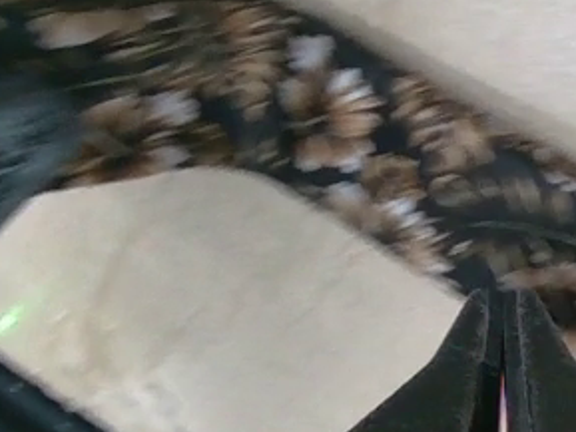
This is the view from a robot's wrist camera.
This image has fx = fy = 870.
Operator: Estimate how far from the lens the point at 447,421 is. No need to be exact. Don't use digits.
Robot: Nine centimetres
Operator: Estimate how far from the lens the point at 196,206 is. No need to be exact. Don't use digits.
Robot: Twenty-one centimetres
Operator: Estimate how far from the lens the point at 166,387 is. No need to be exact. Don't use digits.
Robot: Twenty-six centimetres
Operator: Estimate how far from the lens the point at 551,259 is. No need to be exact. Don't use digits.
Robot: Fourteen centimetres
Operator: Estimate how far from the lens the point at 569,14 is. No need to be exact. Don't use digits.
Robot: Thirteen centimetres
Operator: Estimate how far from the lens the point at 515,299 is. No need to be exact. Don't use digits.
Robot: Thirteen centimetres
Operator: What's the z-distance of the point at 44,10 from the camera? No need to be exact. Don't use digits.
Robot: Fourteen centimetres
Operator: Between the point at 551,259 and the point at 569,14, how far is it? No need to be exact. Don't use digits.
Robot: Four centimetres
